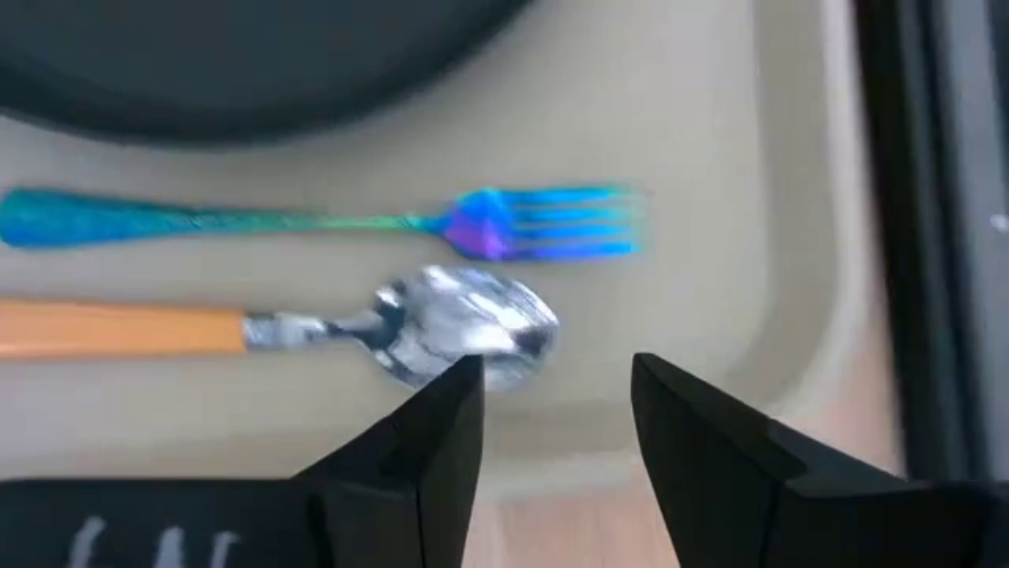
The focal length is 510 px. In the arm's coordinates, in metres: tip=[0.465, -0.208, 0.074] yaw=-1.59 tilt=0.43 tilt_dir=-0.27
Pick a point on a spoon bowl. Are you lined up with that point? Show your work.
Spoon bowl: at (465, 328)
Where the gripper would land: (516, 352)
Error right in the image ≈ -0.017 m
Error up in the image ≈ 0.008 m
Image right, in the arm's axes = (cos(yaw), sin(yaw)) = (cos(-1.59), sin(-1.59)) = (-0.019, -1.000)
Image up, in the arm's axes = (-sin(yaw), cos(yaw)) = (1.000, -0.019)
Move = error right × image right + error up × image up = -0.017 × (-0.019, -1.000) + 0.008 × (1.000, -0.019) = (0.008, 0.017) m
New position = tip + move = (0.465, -0.208) + (0.008, 0.017) = (0.473, -0.191) m
Length of the move = √(0.008² + 0.017²) = 0.019 m
Lined up (within 0.02 m)? 0.019 < 0.02, so yes
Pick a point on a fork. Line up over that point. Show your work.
Fork: at (317, 224)
Where the gripper would land: (516, 352)
Error right in the image ≈ -0.068 m
Error up in the image ≈ 0.043 m
Image right, in the arm's axes = (cos(yaw), sin(yaw)) = (cos(-1.59), sin(-1.59)) = (-0.019, -1.000)
Image up, in the arm's axes = (-sin(yaw), cos(yaw)) = (1.000, -0.019)
Move = error right × image right + error up × image up = -0.068 × (-0.019, -1.000) + 0.043 × (1.000, -0.019) = (0.044, 0.067) m
New position = tip + move = (0.465, -0.208) + (0.044, 0.067) = (0.509, -0.141) m
Length of the move = √(0.044² + 0.067²) = 0.080 m
Lined up before moving (within 0.02 m)? 0.080 ≥ 0.02, so no
